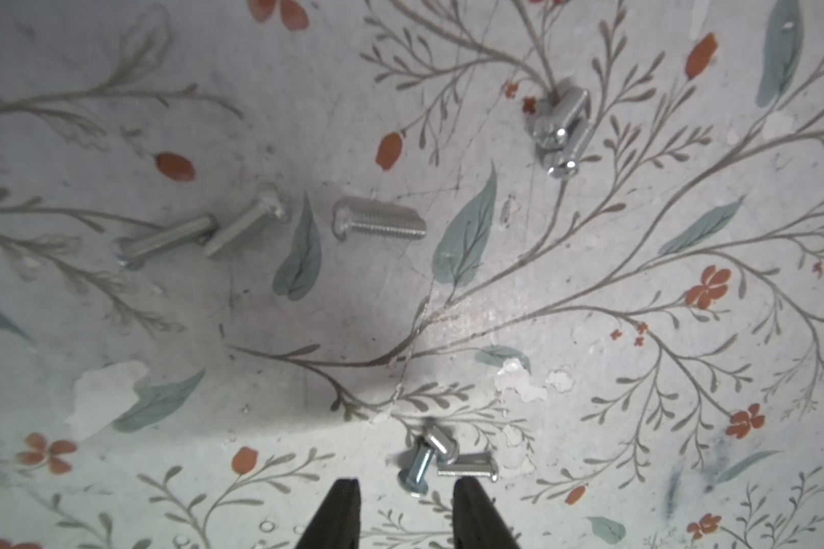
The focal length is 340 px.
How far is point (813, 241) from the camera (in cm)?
11.6
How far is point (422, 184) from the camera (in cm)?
8.9
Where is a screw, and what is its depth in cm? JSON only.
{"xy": [136, 250], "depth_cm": 8.3}
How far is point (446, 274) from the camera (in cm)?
9.9
